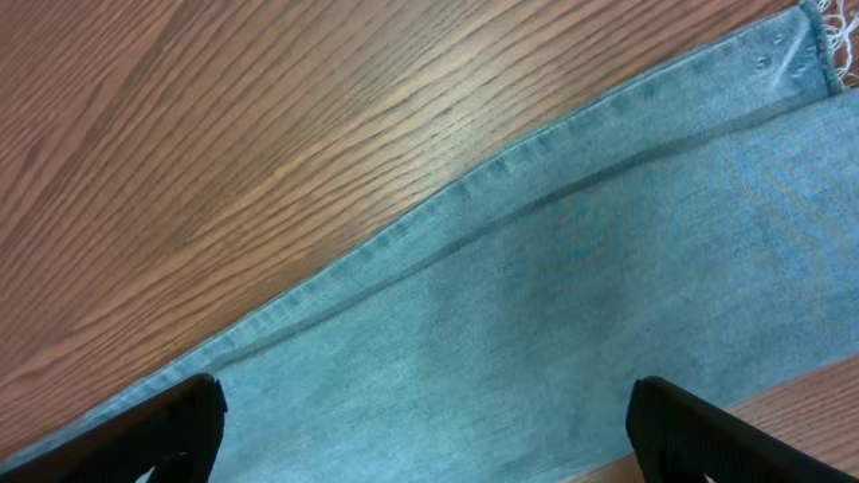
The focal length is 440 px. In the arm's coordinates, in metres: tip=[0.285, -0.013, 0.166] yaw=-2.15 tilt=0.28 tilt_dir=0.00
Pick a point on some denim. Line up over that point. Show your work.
Denim: pixel (636, 250)
Where the gripper would land: (472, 241)
Offset right in the picture ≈ 0.095 m
Offset up in the picture ≈ 0.000 m
Picture right, in the arm's axes = (cos(yaw), sin(yaw)) = (cos(-2.15), sin(-2.15)) = (-0.547, -0.837)
Picture up, in the arm's axes = (-sin(yaw), cos(yaw)) = (0.837, -0.547)
Move = offset right × picture right + offset up × picture up = 0.095 × (-0.547, -0.837) + 0.000 × (0.837, -0.547) = (-0.052, -0.080) m
Goal = tip + move = (0.285, -0.013) + (-0.052, -0.080) = (0.233, -0.093) m
Length of the move = √((-0.052)² + (-0.080)²) = 0.095 m
Already lined up (within 0.02 m)? 0.095 ≥ 0.02, so no
